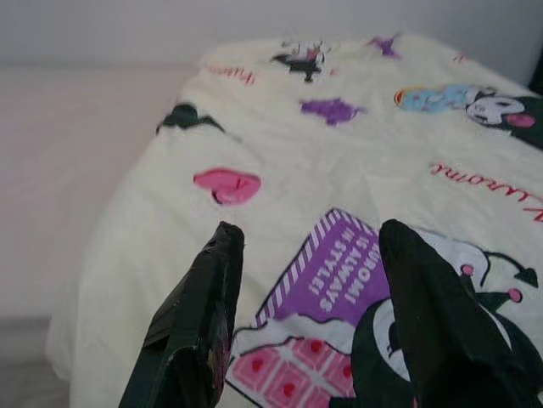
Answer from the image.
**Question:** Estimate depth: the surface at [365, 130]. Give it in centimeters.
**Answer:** 51.4 cm.

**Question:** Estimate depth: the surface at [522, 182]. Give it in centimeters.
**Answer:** 39.2 cm.

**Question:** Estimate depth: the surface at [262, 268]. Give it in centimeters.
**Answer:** 27.8 cm.

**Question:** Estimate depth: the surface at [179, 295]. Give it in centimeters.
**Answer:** 7.3 cm.

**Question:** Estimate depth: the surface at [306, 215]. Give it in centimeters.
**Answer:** 31.9 cm.

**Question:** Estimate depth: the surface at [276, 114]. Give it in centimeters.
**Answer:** 55.4 cm.

